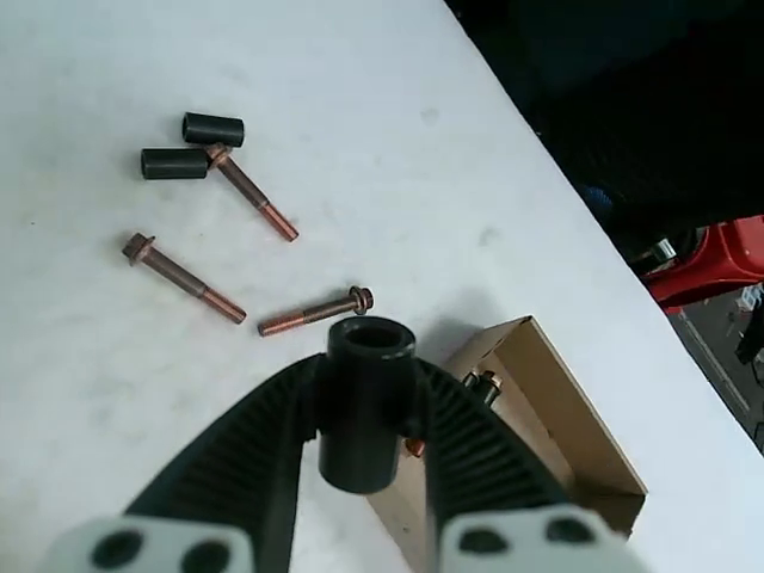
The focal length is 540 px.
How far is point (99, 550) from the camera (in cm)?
7.2
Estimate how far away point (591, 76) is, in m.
0.45
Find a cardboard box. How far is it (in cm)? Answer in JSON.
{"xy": [542, 402], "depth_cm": 39.2}
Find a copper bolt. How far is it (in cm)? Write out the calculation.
Position in the image: (219, 154)
Opposite edges: (207, 146), (297, 236)
Apparent size = sqrt((297 - 207)^2 + (236 - 146)^2) = 127 px
True size: about 7.4 cm
Depth = focal length * true size / apparent size = 540 * 7.4 / 127 = 31.5 cm
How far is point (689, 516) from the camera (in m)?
0.44
